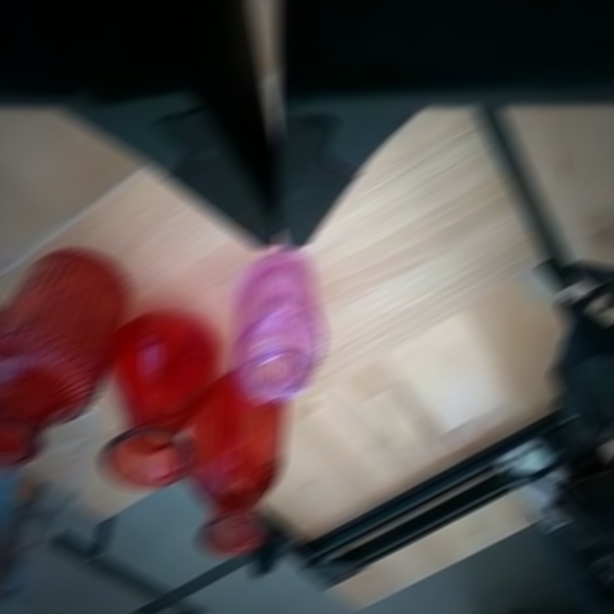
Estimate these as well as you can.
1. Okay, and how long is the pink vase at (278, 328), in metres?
roughly 0.091 meters
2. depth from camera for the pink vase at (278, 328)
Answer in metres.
roughly 0.294 meters
